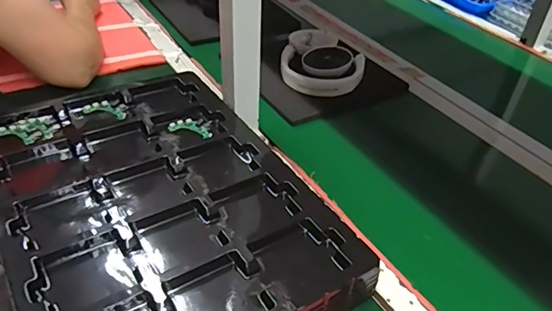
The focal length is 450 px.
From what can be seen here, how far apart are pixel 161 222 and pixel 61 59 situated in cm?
36.3

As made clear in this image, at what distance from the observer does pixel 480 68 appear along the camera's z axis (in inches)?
46.05

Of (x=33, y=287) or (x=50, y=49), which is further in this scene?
(x=50, y=49)

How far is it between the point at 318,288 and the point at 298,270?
33mm

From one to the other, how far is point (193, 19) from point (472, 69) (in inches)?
29.12

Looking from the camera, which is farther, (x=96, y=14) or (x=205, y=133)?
(x=96, y=14)

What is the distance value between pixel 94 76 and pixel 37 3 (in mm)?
132

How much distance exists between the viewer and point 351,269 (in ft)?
1.408

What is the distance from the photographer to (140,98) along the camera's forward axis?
698mm

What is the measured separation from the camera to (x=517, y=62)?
1.035 meters

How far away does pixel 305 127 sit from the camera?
2.398 ft

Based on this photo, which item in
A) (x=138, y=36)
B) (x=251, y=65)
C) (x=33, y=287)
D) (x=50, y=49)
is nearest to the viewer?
(x=33, y=287)

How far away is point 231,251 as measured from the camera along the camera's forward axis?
0.444m

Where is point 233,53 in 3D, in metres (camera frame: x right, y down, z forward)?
(-0.056, -0.134, 0.611)

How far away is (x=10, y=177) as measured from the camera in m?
0.540

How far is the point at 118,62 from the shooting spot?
0.824 metres

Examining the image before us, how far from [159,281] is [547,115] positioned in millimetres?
991

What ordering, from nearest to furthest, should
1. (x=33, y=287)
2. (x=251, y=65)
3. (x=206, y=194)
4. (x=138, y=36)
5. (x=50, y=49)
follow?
(x=33, y=287)
(x=206, y=194)
(x=251, y=65)
(x=50, y=49)
(x=138, y=36)

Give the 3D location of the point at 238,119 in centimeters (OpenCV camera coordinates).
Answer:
(-5.2, -5.0, 65.5)

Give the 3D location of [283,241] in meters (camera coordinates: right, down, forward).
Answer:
(0.009, 0.093, 0.480)

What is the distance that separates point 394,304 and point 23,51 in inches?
24.45

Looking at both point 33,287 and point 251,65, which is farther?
point 251,65

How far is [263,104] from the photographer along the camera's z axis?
712 mm
